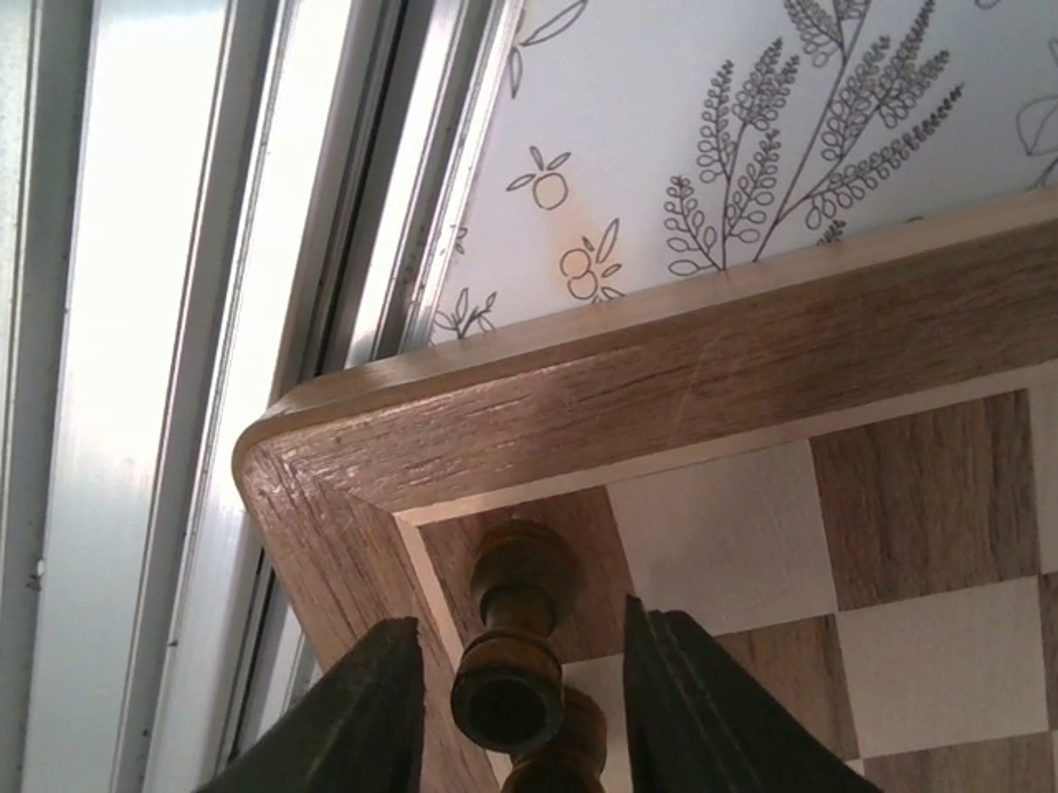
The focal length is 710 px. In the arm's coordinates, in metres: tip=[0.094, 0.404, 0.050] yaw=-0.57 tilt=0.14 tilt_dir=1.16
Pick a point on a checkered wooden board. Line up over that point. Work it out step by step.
Checkered wooden board: at (946, 565)
Going straight down, the gripper lands at: (538, 655)
Gap right in the picture ≈ 0.062 m
Gap up in the picture ≈ 0.004 m
Picture right, in the arm's axes = (cos(yaw), sin(yaw)) = (cos(-0.57), sin(-0.57)) = (0.842, -0.540)
Picture up, in the arm's axes = (-sin(yaw), cos(yaw)) = (0.540, 0.842)
Move = gap right × picture right + gap up × picture up = 0.062 × (0.842, -0.540) + 0.004 × (0.540, 0.842) = (0.054, -0.030) m
Goal = tip + move = (0.094, 0.404) + (0.054, -0.030) = (0.148, 0.374) m
Distance to move = √(0.054² + (-0.030)²) = 0.062 m
Already lined up (within 0.02 m)? 0.062 ≥ 0.02, so no
